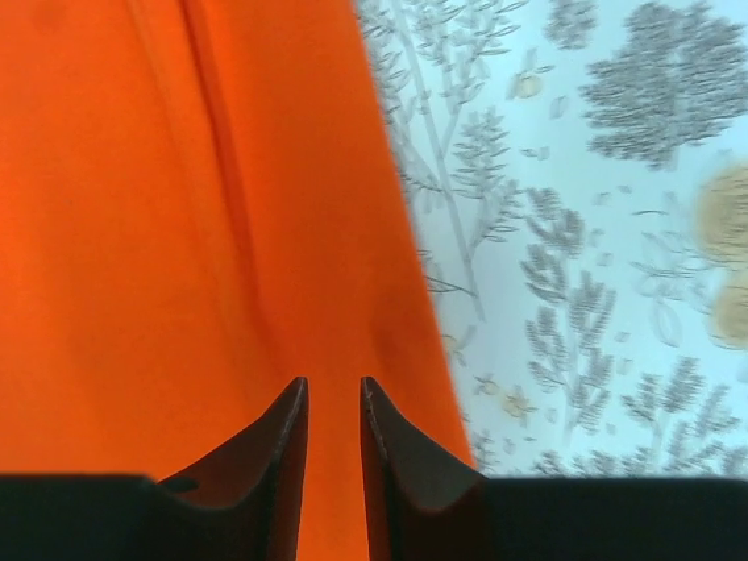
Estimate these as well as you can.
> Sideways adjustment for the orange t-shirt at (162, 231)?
Left 73 millimeters
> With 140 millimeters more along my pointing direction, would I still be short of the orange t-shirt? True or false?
False
